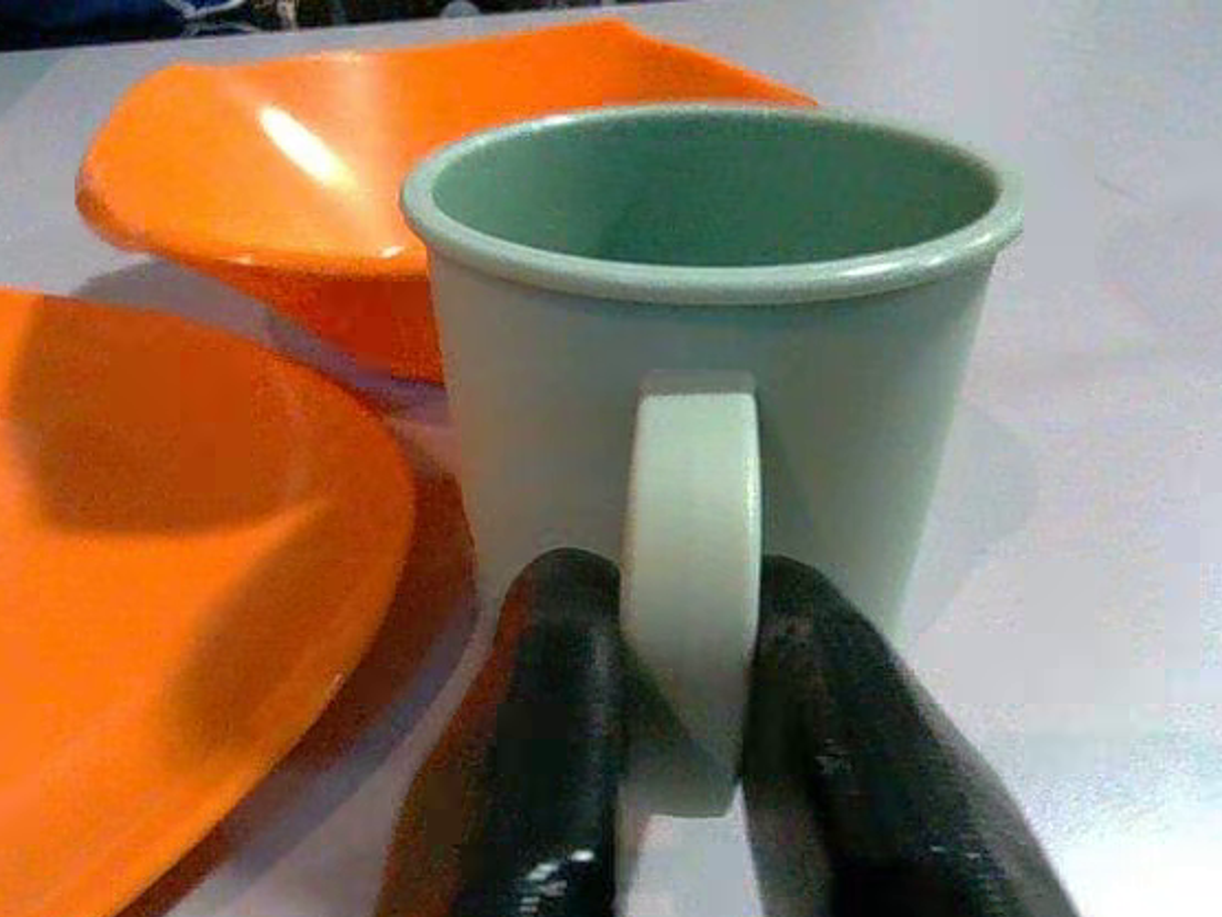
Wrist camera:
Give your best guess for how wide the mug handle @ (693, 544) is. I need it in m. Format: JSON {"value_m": 0.012}
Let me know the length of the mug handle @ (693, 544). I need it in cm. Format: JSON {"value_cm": 4.6}
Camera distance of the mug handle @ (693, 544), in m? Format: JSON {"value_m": 0.077}
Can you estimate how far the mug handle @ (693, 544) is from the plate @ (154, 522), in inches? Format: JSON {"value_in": 5.4}
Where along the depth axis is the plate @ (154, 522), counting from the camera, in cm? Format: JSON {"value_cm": 17.5}
